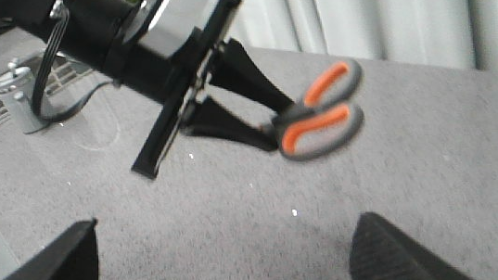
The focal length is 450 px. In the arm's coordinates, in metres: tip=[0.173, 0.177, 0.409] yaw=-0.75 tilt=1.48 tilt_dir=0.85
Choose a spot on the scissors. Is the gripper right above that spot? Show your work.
Scissors: pixel (324, 107)
Where the gripper would land: below the picture
Offset right in the picture ≈ 0.050 m
Offset up in the picture ≈ 0.203 m
Picture right, in the arm's axes = (cos(yaw), sin(yaw)) = (cos(-0.75), sin(-0.75)) = (0.732, -0.682)
Picture up, in the arm's axes = (-sin(yaw), cos(yaw)) = (0.682, 0.732)
Move = offset right × picture right + offset up × picture up = 0.050 × (0.732, -0.682) + 0.203 × (0.682, 0.732) = (0.175, 0.114) m
New position = tip + move = (0.173, 0.177) + (0.175, 0.114) = (0.348, 0.291) m
Length of the move = √(0.175² + 0.114²) = 0.209 m
Lined up (within 0.02 m)? 0.209 ≥ 0.02, so no
